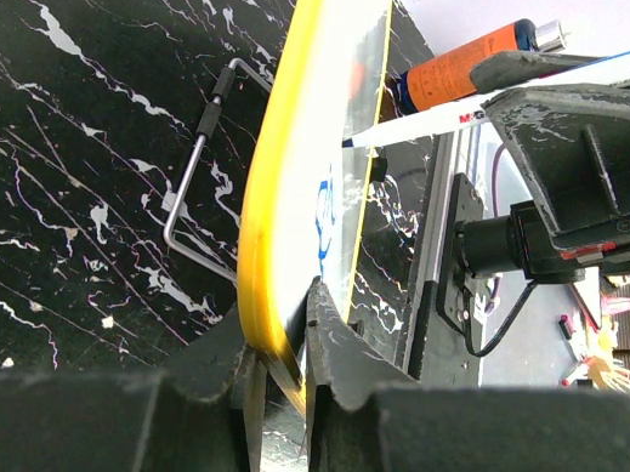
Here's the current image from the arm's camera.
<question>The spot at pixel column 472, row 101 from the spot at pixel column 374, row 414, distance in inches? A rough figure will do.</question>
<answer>About 6 in, straight-line.</answer>
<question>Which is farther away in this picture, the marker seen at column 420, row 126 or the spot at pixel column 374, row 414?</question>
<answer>That's the marker seen at column 420, row 126.</answer>
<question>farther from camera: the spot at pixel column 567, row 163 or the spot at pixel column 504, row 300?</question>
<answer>The spot at pixel column 504, row 300 is the more distant one.</answer>
